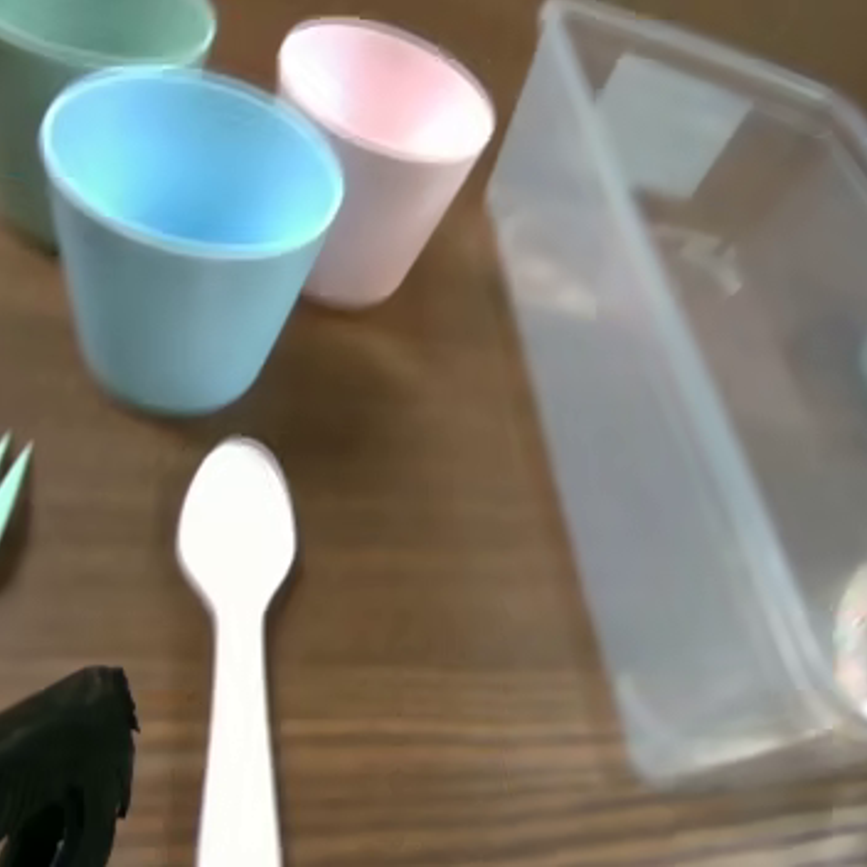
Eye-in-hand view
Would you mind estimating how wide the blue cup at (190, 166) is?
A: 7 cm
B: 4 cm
A: 7 cm
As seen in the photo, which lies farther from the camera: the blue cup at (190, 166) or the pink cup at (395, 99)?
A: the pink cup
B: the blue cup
A: the pink cup
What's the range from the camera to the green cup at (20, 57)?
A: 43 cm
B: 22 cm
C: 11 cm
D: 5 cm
B: 22 cm
